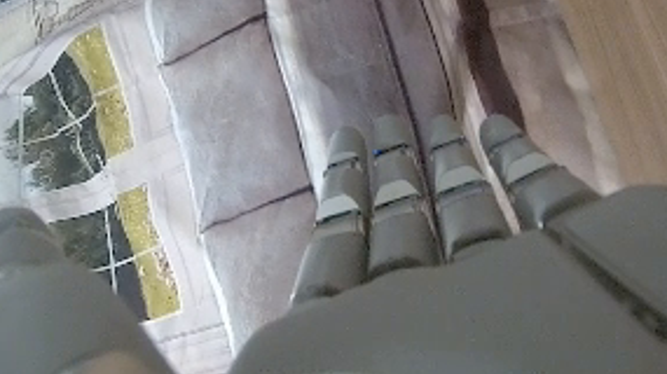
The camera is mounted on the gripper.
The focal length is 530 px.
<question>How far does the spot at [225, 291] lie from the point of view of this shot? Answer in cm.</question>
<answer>57.5cm.</answer>
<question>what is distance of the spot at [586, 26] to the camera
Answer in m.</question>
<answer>0.483m.</answer>
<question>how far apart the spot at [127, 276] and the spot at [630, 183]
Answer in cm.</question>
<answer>58.0cm.</answer>
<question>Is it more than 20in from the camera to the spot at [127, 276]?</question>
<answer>Yes.</answer>
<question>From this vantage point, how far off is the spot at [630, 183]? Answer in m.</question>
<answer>0.491m.</answer>
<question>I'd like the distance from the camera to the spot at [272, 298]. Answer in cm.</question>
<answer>54.9cm.</answer>
